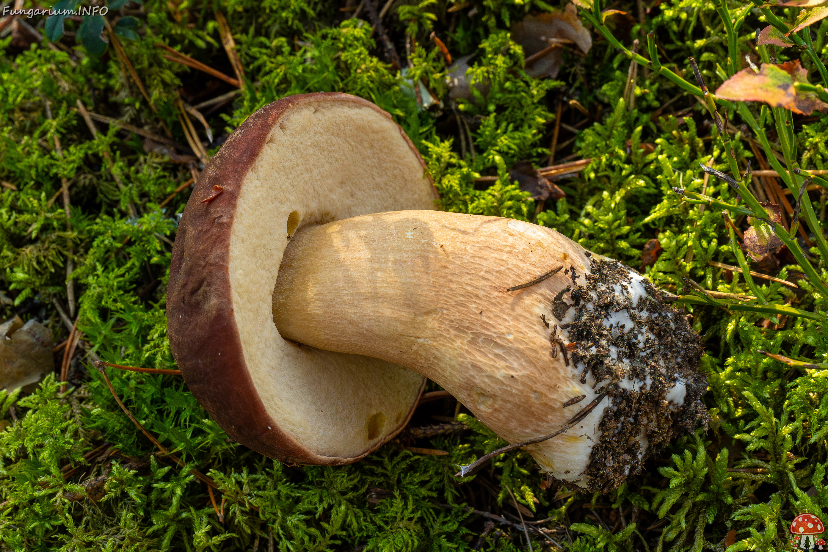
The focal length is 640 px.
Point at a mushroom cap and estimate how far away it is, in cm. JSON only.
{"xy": [246, 266], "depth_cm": 15.0}
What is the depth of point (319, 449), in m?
0.165
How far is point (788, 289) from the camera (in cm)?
18.3
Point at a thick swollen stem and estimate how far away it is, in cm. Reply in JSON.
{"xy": [498, 327], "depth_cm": 14.9}
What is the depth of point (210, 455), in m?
0.192
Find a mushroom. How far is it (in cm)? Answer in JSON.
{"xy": [407, 309], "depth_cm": 15.8}
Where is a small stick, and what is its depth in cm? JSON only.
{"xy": [536, 439], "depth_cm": 15.2}
